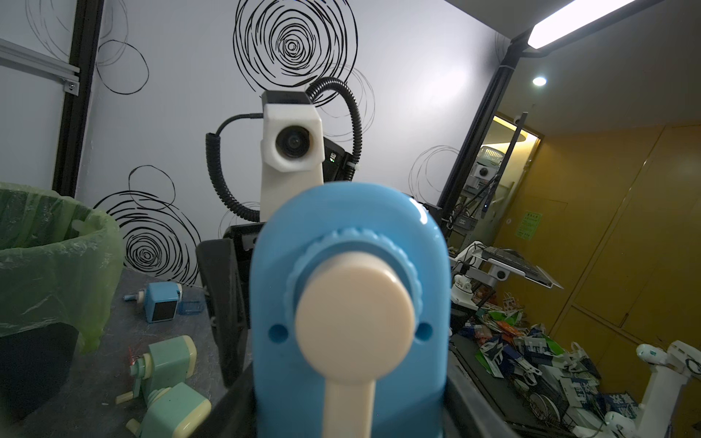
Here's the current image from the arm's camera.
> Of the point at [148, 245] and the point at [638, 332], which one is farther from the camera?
The point at [638, 332].
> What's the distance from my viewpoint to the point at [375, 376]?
6.1 cm.
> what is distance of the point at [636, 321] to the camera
228.3 cm.
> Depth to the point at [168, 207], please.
69.7 cm.
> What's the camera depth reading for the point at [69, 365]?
37.6 cm.
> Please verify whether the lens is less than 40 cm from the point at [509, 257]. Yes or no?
No.
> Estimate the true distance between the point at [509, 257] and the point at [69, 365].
93.5 cm.
